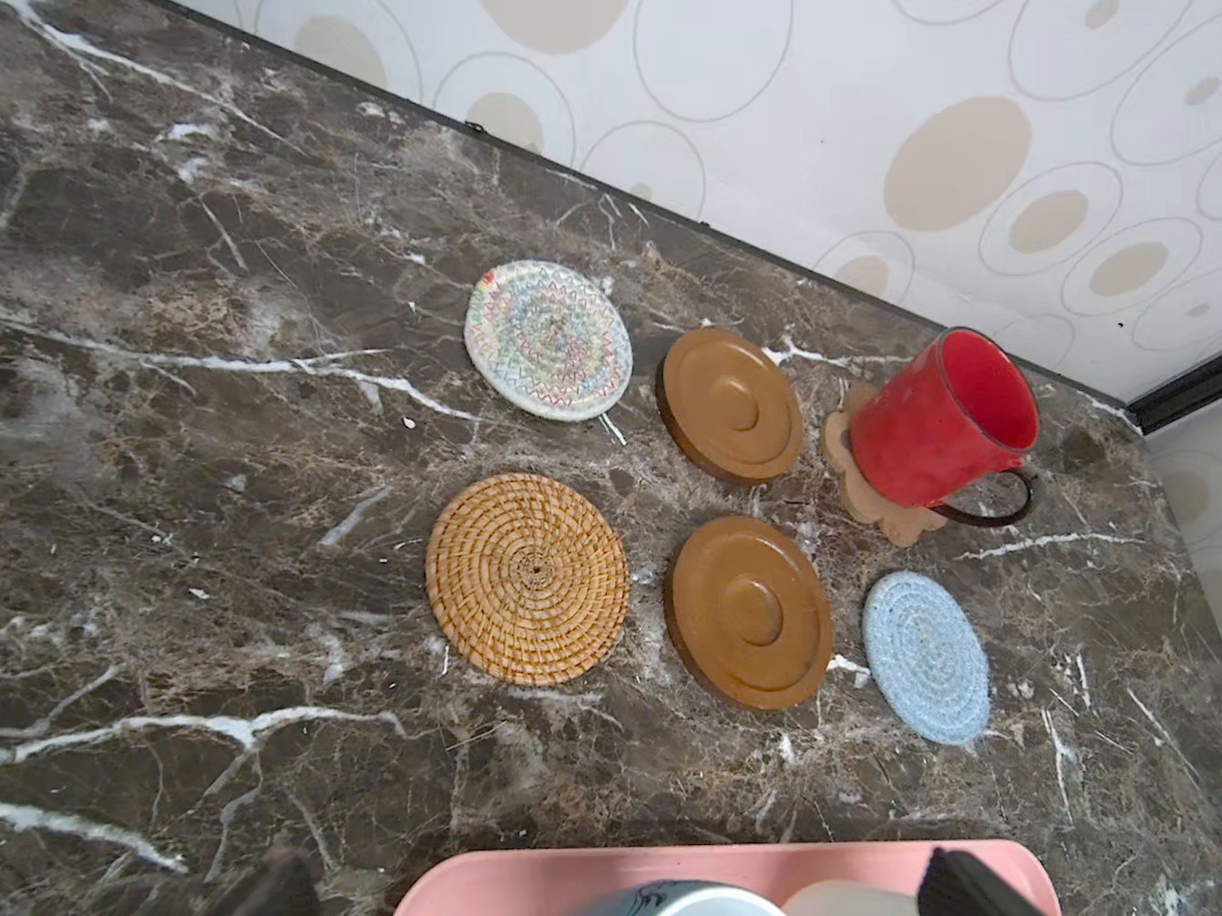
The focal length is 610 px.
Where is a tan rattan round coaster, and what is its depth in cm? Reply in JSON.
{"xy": [527, 556], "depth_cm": 31.6}
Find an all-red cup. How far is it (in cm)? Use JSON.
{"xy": [946, 427], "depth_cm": 37.8}
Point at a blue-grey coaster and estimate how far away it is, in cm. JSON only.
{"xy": [921, 643], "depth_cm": 40.7}
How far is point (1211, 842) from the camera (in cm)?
46.4
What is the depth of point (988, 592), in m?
0.464
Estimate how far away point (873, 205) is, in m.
0.514
